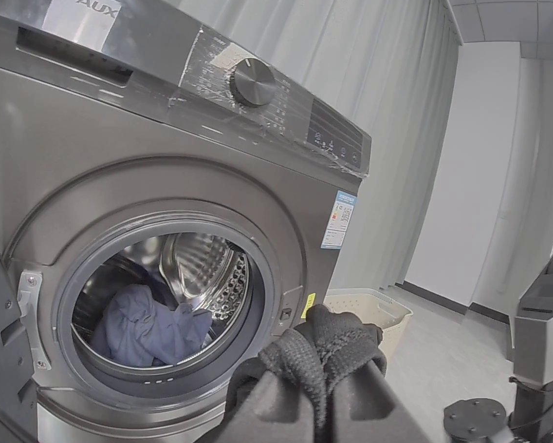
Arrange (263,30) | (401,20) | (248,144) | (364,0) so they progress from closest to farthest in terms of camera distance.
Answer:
(248,144), (263,30), (364,0), (401,20)

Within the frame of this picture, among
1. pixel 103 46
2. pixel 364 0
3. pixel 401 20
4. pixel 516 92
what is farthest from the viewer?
pixel 516 92

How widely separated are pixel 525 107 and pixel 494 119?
477 mm

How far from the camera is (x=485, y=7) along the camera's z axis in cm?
139.6

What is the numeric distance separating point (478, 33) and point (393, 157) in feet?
7.25

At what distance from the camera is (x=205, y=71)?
24.1 cm

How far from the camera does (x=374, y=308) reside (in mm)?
1051

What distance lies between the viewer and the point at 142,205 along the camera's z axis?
267 mm

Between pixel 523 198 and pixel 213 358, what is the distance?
284.8 centimetres

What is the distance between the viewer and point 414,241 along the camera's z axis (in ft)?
7.38

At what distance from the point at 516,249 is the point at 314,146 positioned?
2658 millimetres

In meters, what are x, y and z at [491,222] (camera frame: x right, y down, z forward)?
(1.981, 0.063, 1.836)

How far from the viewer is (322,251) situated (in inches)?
18.21

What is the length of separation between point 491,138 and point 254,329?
2755mm

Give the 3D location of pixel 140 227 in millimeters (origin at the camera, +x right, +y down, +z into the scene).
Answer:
(-149, 9, 265)

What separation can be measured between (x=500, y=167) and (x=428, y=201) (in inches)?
31.98

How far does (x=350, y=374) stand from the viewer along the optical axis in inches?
2.75

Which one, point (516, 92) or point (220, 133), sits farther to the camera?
point (516, 92)

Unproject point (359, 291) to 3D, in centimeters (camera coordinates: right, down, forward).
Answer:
(35.9, 31.6, 106.2)

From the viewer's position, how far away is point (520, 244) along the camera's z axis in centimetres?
174.0

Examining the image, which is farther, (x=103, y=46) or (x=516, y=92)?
(x=516, y=92)

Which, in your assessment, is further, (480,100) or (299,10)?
(480,100)

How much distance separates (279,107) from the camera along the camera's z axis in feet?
1.02
